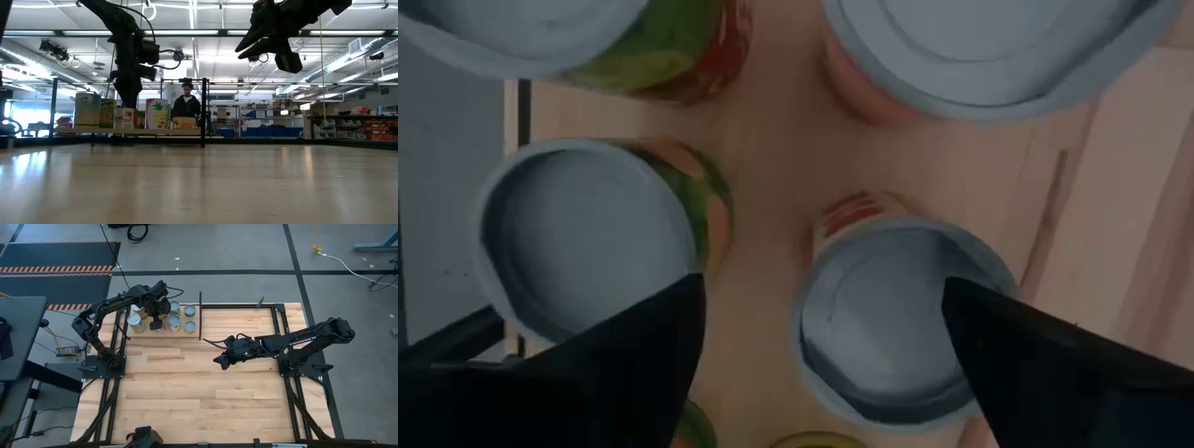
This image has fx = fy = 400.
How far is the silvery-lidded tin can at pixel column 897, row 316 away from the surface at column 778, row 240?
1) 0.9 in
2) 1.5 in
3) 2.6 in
3) 2.6 in
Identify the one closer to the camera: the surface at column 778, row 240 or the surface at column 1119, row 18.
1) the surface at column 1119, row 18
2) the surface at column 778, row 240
1) the surface at column 1119, row 18
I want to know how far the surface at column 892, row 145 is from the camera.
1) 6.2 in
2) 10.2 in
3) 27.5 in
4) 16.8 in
1) 6.2 in
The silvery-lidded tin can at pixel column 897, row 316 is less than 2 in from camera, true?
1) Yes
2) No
2) No
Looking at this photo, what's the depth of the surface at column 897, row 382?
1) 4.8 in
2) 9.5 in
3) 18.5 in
1) 4.8 in
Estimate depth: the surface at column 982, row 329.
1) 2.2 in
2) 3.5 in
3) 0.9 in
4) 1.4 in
2) 3.5 in
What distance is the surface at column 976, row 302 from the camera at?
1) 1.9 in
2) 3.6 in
2) 3.6 in
